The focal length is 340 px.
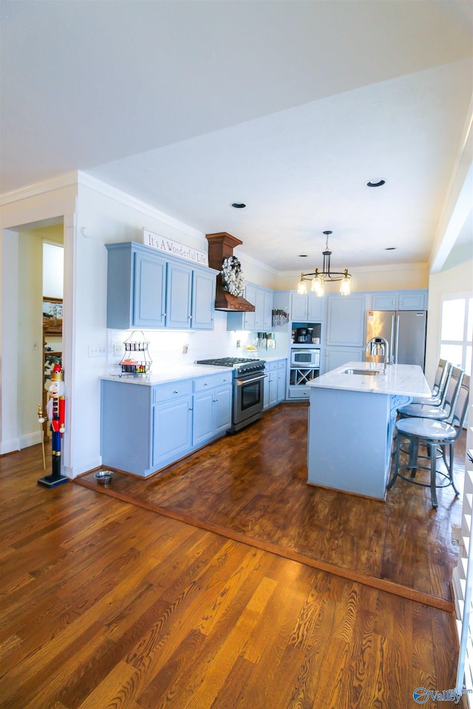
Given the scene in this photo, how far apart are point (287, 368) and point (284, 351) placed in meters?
0.32

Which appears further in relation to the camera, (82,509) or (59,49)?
(82,509)

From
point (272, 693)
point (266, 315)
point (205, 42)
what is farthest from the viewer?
point (266, 315)

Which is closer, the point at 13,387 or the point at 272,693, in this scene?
the point at 272,693

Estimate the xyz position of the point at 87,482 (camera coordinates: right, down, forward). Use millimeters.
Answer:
(-1318, 1135, 2998)

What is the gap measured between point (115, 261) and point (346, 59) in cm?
237

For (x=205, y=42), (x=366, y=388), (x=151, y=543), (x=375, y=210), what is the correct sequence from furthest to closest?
(x=375, y=210) > (x=366, y=388) > (x=151, y=543) > (x=205, y=42)

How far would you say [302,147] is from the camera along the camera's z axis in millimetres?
2457

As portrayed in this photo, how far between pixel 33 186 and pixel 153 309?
1.60 meters

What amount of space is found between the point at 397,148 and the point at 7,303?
389 centimetres

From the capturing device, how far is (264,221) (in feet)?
13.4

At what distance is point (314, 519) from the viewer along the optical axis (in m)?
2.52

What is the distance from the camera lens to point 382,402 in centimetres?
279

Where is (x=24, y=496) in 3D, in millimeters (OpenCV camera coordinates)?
(-1715, 1149, 2734)

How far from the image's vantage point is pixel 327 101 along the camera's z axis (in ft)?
6.38

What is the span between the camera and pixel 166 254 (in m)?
3.50

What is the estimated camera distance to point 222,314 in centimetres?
530

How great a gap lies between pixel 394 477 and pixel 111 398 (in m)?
2.70

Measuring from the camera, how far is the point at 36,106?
208 cm

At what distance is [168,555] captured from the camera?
6.77 ft

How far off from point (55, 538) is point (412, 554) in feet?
7.50

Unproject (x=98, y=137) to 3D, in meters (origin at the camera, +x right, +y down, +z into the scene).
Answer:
(-0.98, -1.54, 2.40)

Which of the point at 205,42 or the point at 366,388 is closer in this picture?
the point at 205,42
